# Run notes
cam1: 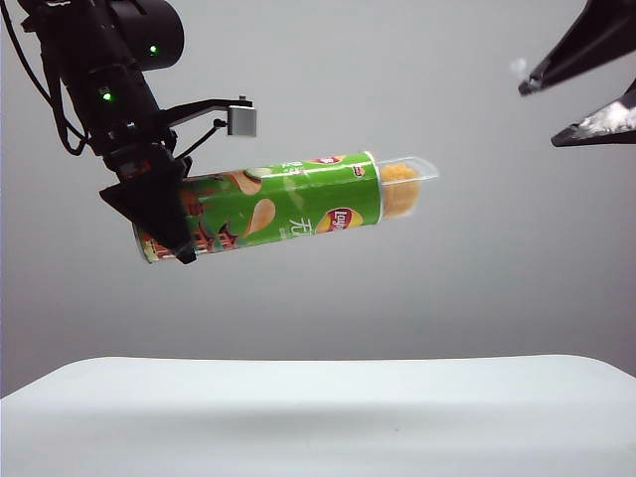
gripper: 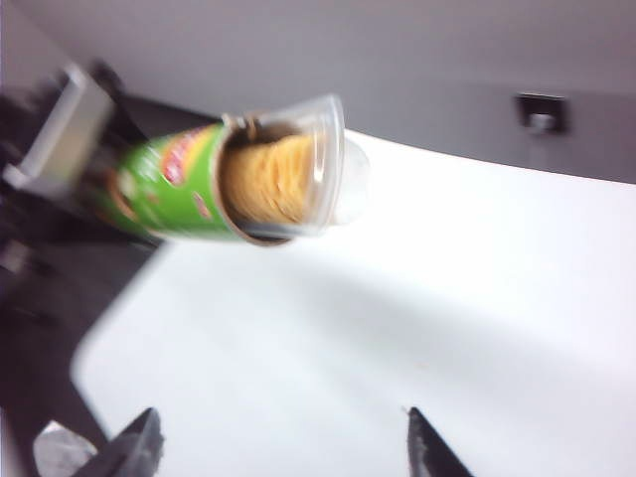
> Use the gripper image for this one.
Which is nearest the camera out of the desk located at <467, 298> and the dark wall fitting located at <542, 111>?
It's the desk.
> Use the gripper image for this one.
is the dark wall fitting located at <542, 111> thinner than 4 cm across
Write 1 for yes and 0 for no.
0
